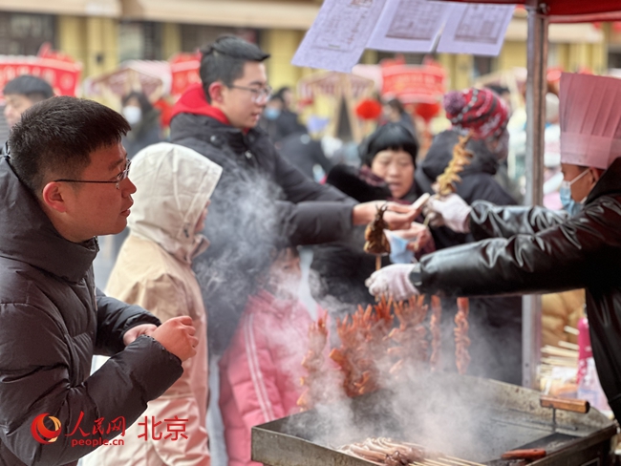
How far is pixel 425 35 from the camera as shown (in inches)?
136

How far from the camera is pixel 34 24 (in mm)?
17109

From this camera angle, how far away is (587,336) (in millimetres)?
3330

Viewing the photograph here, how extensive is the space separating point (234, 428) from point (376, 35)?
175cm

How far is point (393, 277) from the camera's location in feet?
9.19

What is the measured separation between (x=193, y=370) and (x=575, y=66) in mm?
22122

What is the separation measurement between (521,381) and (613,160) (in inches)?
61.3

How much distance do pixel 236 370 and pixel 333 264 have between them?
2.71ft

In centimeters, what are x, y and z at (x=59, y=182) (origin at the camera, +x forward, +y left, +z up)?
(170, 57, 11)

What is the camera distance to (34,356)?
1602 millimetres

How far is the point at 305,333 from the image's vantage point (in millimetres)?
3230

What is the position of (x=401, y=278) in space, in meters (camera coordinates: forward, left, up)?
(2.79, -0.34, -0.17)

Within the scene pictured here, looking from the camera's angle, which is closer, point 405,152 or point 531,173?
point 531,173

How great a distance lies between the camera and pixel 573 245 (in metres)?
2.41

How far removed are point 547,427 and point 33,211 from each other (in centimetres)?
190

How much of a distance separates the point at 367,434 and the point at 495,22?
7.21ft

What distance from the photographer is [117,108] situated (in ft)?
32.1

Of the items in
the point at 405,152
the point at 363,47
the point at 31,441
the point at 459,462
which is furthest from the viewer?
the point at 405,152

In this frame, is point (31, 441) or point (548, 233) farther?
point (548, 233)

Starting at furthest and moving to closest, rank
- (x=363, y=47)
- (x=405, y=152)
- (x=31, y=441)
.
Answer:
(x=405, y=152), (x=363, y=47), (x=31, y=441)

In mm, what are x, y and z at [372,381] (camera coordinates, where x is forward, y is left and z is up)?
(2721, -223, -538)

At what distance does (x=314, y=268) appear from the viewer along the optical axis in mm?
3777

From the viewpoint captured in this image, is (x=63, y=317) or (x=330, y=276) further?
(x=330, y=276)
